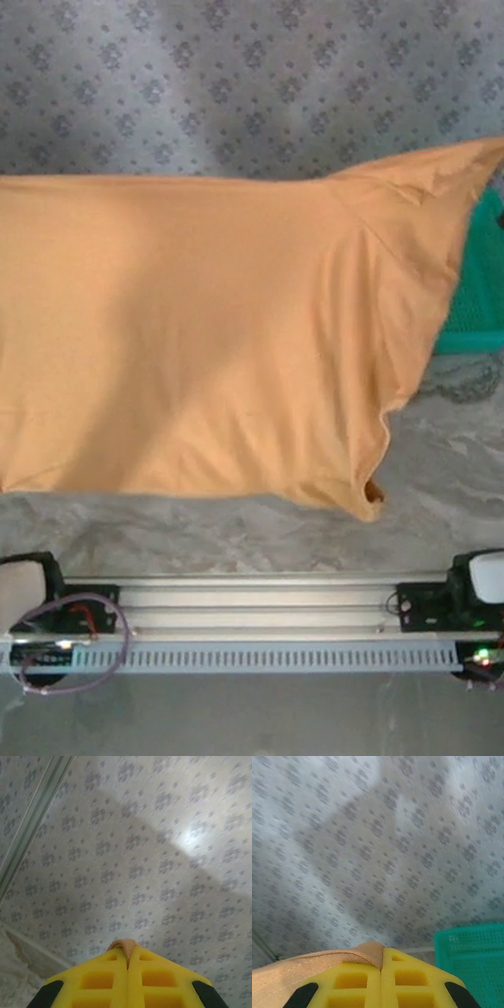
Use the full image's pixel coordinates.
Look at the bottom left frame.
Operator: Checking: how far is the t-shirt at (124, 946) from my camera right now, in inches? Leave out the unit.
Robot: 3.4
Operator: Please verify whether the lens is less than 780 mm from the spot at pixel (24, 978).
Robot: yes
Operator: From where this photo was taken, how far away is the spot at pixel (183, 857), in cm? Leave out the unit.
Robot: 56.4
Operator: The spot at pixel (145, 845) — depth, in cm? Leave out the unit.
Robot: 56.3
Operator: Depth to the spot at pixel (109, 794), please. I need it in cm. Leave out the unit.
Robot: 52.5
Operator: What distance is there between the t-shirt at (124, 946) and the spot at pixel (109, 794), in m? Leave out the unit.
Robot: 0.507
